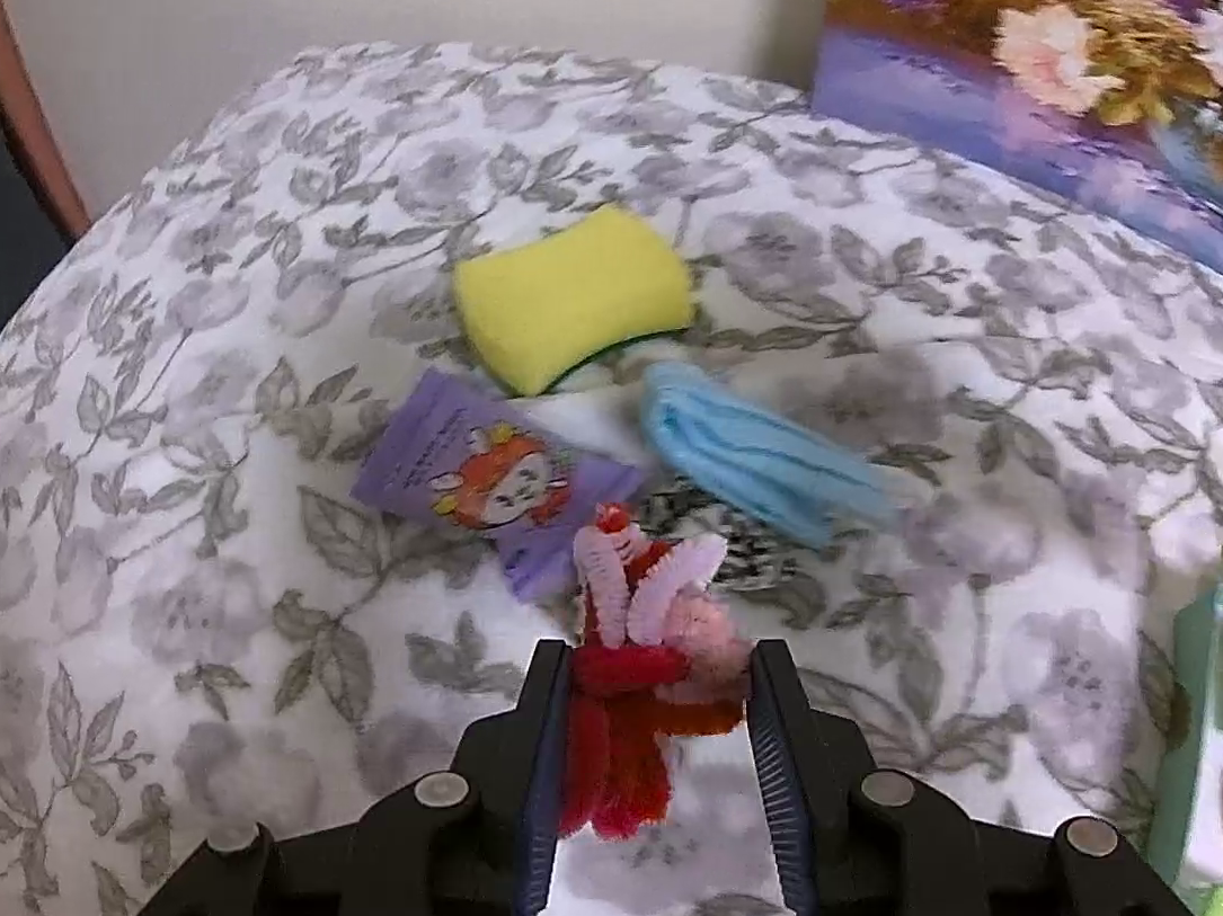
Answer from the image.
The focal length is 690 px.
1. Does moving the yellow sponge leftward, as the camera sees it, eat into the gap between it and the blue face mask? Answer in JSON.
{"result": "no"}
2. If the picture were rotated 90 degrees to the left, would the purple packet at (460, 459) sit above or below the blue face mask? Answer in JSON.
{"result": "below"}
